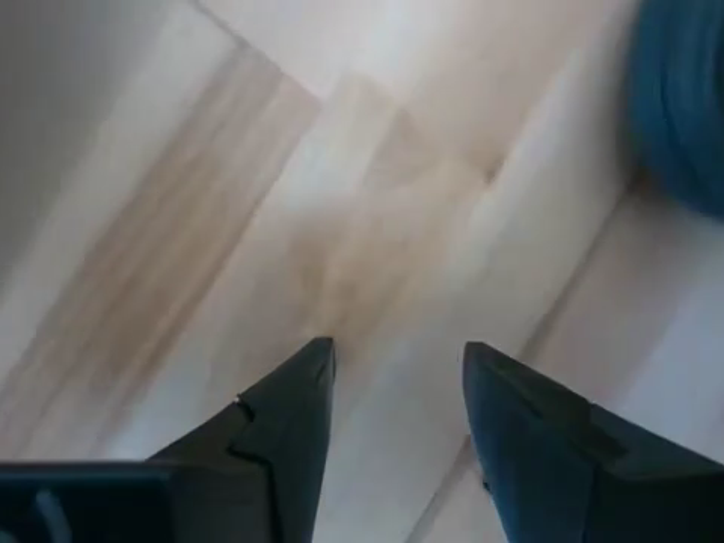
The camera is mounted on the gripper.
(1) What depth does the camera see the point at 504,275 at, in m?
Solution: It's about 0.128 meters away.
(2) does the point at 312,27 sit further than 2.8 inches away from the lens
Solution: Yes.
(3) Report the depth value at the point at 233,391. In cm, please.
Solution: I'd estimate 10.7 centimeters.
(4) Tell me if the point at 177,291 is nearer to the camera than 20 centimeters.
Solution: Yes.
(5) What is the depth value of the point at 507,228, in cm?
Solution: Its depth is about 12.5 centimeters.
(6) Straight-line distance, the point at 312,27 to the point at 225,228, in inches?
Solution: Approximately 1.7 inches.
